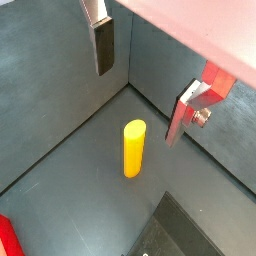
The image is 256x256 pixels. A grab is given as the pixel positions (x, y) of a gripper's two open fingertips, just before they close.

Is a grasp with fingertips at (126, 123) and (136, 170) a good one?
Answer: Yes

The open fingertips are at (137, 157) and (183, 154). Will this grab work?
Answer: No

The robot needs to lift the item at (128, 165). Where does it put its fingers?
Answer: [[111, 145], [156, 146]]

